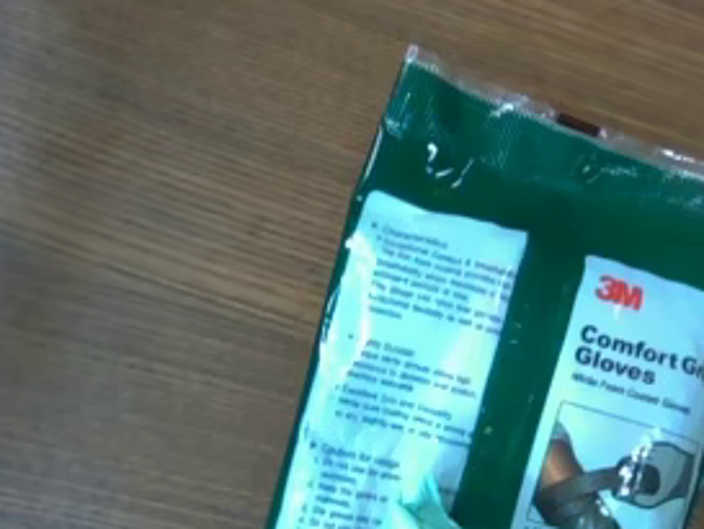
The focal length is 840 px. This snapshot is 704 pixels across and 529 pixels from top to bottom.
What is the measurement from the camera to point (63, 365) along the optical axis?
25.7cm

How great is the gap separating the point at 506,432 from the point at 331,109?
0.379 feet

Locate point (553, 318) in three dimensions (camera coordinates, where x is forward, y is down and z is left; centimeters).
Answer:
(25.2, 1.7, -6.2)

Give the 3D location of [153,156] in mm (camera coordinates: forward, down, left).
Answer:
(267, -33, 59)

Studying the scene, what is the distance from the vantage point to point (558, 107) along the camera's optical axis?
27.9 centimetres

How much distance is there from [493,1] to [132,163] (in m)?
0.128

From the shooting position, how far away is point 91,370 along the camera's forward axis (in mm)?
258

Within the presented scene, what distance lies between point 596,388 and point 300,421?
90 millimetres

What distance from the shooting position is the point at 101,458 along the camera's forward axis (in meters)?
0.254

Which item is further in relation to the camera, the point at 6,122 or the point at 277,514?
the point at 6,122

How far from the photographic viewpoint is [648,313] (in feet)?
0.834

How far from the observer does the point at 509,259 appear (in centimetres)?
25.5

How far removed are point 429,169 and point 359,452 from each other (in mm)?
88

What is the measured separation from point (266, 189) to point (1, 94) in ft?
0.269

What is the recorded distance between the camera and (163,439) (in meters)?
0.256

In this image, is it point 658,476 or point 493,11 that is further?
point 493,11

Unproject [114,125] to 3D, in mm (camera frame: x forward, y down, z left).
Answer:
(268, -42, 71)

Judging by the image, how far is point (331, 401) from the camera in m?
0.246

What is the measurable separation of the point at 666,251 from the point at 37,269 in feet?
0.636

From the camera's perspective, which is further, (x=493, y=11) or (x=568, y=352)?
(x=493, y=11)

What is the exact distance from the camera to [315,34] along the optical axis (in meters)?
0.276
